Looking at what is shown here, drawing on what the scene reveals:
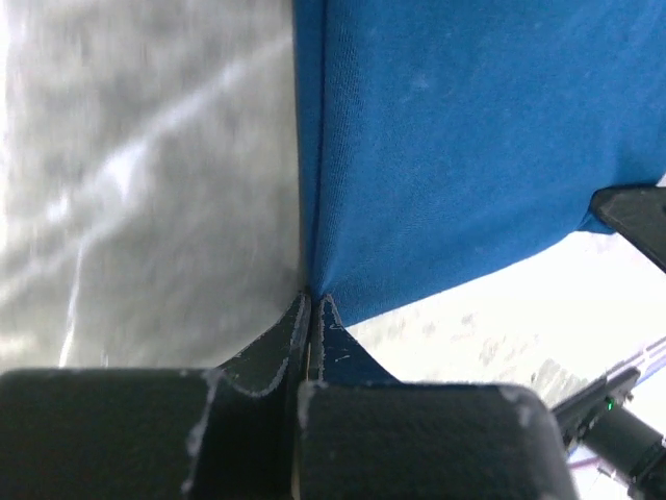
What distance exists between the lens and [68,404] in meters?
0.03

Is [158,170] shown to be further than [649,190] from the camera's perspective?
No

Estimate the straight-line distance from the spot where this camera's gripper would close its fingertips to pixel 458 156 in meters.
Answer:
0.08

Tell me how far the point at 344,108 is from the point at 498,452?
11.2cm

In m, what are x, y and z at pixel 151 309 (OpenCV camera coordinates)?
(-0.056, 0.018, 0.125)

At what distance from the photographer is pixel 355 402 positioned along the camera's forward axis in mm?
32

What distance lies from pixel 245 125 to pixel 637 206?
0.717 feet

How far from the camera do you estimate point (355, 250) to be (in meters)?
0.15

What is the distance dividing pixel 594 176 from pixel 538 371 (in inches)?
7.34

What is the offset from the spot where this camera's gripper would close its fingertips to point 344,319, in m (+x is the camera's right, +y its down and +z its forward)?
(0.011, 0.009, 0.016)

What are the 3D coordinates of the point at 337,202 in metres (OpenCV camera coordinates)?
(0.002, -0.017, 0.138)

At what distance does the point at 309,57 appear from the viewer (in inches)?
4.56

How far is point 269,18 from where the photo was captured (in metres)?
0.11

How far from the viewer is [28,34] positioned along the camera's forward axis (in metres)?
0.08

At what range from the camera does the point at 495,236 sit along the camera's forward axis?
0.20m

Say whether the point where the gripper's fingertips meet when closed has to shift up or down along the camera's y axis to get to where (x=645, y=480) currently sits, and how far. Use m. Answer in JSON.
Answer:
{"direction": "down", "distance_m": 0.209}

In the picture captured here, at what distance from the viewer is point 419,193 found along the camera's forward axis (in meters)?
0.16

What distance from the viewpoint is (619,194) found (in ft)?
0.74

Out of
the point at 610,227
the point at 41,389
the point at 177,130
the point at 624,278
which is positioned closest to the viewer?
the point at 41,389

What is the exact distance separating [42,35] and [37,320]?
0.07 m

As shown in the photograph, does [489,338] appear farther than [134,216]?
Yes

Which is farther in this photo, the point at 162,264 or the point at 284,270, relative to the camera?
the point at 284,270

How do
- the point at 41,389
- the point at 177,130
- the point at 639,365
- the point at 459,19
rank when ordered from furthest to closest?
the point at 639,365
the point at 459,19
the point at 177,130
the point at 41,389

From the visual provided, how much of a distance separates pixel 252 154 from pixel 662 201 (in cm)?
22.0

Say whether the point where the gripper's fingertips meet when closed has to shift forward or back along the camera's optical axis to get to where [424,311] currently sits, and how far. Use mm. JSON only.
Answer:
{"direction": "forward", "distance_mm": 57}

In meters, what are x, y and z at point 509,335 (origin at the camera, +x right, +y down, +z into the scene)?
(0.121, 0.057, 0.276)

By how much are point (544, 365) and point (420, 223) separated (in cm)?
25.0
